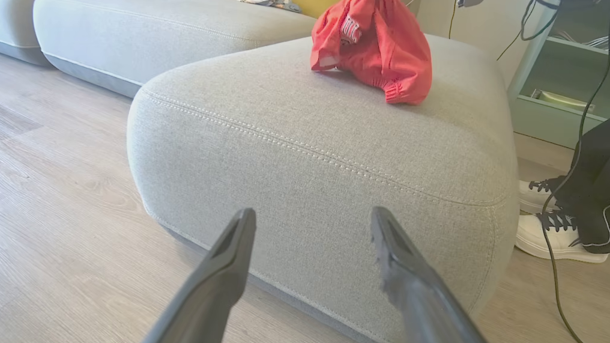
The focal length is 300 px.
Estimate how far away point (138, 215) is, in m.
0.667
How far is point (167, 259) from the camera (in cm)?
58.2
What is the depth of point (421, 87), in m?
0.370
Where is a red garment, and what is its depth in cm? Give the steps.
Pixel: (370, 41)
Endpoints: (323, 14), (430, 60)
Size in the image = sqrt((430 - 323)**2 + (60 - 14)**2) = 116 px
Real size ~ 15.9 cm
Distance from the camera = focal length * real size / size in the image = 300 * 15.9 / 116 = 41.1 cm
